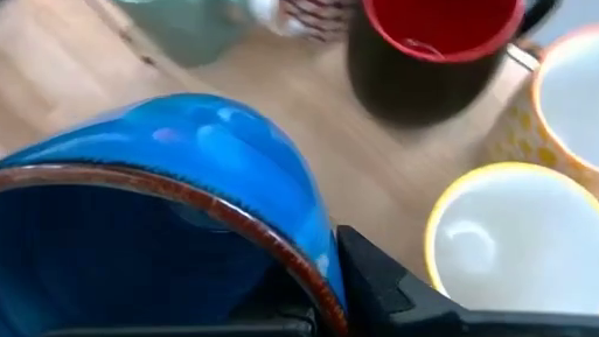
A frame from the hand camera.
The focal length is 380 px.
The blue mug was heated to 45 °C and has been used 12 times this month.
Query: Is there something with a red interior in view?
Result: Yes, a dark mug has a red interior.
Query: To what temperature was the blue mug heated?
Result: 45 °C
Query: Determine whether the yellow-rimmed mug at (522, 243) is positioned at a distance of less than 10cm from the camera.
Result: No.
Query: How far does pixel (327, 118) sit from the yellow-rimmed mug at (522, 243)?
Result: 16.8cm.
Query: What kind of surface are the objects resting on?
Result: They are on a light wood-toned surface.
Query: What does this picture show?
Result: A close-up view from a gripper shows a glossy blue mug with a brown rim in the foreground, with several other mugs of various colors around it.
